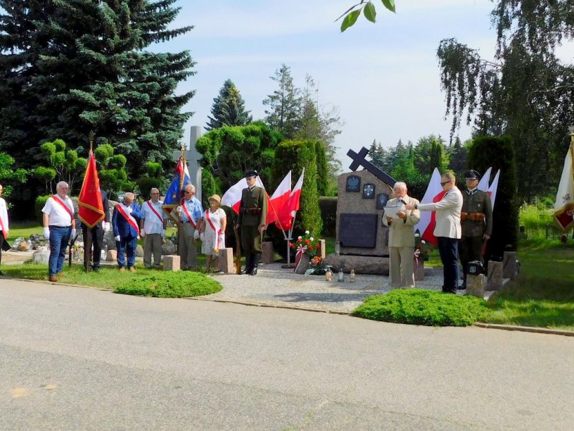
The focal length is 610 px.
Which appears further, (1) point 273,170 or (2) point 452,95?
(2) point 452,95

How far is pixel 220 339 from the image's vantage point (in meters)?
6.28

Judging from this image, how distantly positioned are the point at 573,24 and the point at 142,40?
834 inches

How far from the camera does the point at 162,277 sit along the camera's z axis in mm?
9916

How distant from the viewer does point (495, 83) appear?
69.4 ft

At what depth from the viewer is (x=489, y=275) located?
9.81m

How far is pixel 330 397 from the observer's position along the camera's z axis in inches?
173

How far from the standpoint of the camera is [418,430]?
3751 millimetres

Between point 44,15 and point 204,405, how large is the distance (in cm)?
3363

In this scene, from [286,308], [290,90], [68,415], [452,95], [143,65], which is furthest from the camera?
[290,90]

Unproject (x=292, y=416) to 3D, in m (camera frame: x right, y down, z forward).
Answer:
(0.04, 1.32, 3.98)

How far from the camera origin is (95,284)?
1059 cm

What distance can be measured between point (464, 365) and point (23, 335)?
4.44 m

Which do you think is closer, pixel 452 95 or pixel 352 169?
pixel 352 169

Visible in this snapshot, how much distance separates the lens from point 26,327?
6828 millimetres

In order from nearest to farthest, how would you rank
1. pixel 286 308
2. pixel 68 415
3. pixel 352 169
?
pixel 68 415 → pixel 286 308 → pixel 352 169

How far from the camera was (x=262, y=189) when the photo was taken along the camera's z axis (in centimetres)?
1224

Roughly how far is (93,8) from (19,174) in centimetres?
1082

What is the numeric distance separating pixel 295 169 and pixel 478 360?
961cm

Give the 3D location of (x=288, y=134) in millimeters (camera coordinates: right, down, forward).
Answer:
(142, -6315, 47691)

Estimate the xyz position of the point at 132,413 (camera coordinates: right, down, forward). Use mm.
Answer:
(-1018, 1301, 4028)

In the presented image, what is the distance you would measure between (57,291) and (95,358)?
4823 millimetres

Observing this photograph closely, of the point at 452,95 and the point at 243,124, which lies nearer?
the point at 452,95
